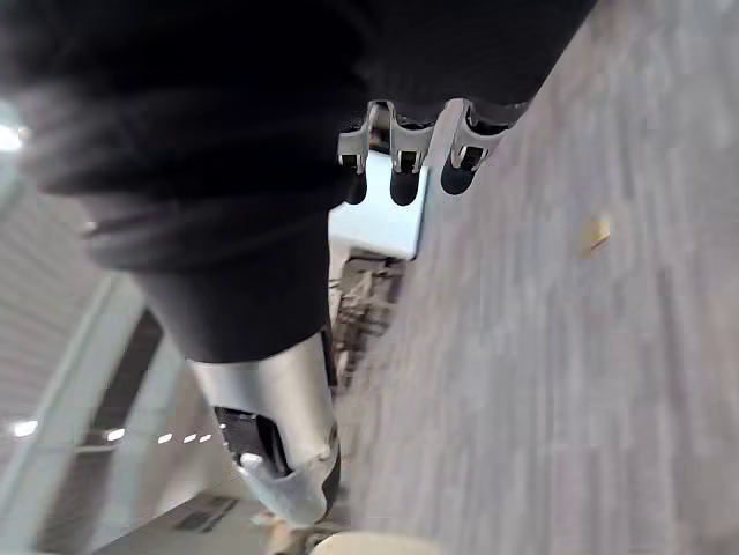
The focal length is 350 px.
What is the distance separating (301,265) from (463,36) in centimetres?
5.4

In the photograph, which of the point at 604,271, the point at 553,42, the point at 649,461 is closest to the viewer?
the point at 553,42

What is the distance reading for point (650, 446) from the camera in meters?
0.795

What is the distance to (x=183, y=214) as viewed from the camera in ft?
0.160

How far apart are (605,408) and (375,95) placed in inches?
45.54

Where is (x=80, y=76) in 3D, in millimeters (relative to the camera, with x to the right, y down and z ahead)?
(-36, -27, 44)

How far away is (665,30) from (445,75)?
1.432 metres

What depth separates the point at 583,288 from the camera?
1130 mm

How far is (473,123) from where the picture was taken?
12.5cm

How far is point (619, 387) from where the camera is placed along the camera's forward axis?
918 millimetres

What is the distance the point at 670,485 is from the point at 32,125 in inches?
42.56

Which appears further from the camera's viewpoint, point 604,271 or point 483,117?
point 604,271

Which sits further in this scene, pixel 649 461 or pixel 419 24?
pixel 649 461

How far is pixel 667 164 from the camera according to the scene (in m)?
0.903

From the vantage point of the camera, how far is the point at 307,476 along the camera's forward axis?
0.086 meters

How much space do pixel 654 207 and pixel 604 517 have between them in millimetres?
815

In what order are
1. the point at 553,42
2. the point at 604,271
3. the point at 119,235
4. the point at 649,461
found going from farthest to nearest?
the point at 604,271
the point at 649,461
the point at 553,42
the point at 119,235

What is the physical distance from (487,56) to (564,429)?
128.0 cm

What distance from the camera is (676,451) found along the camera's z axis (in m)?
0.735

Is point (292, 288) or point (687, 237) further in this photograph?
point (687, 237)

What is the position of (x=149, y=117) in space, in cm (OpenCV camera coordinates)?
(-2.7, -2.2, 4.5)

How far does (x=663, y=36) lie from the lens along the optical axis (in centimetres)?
98.4

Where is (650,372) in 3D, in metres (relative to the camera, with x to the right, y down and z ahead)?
(0.701, 0.198, 0.835)
